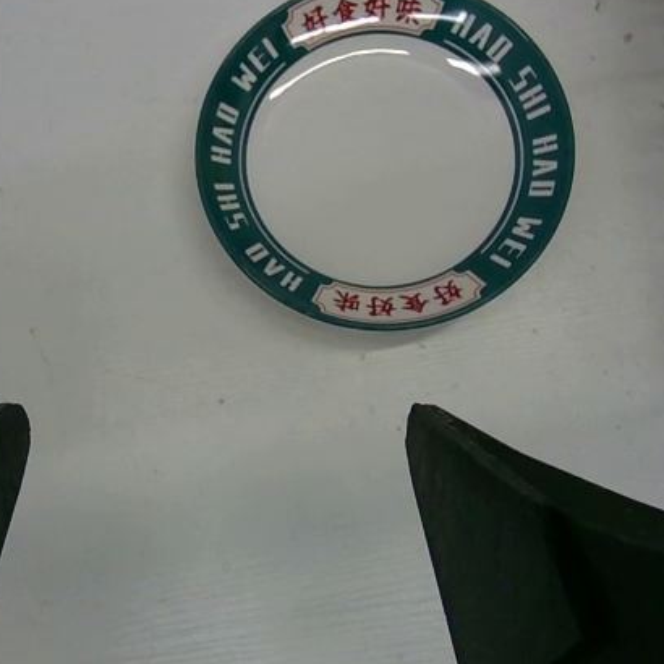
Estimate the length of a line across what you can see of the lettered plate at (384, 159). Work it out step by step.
Actual size ≈ 19.9 cm
Edges: (196, 153), (572, 153)
Apparent size = 572 − 196 = 376 px
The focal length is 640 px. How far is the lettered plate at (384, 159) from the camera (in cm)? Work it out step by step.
Depth = focal length × actual size / apparent size = 640 × 19.9 / 376 = 33.9 cm
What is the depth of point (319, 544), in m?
0.35
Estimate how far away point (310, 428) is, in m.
0.36
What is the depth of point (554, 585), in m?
0.08
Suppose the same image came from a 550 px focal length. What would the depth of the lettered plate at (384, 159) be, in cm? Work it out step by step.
Depth = focal length × actual size / apparent size = 550 × 19.9 / 376 = 29.1 cm
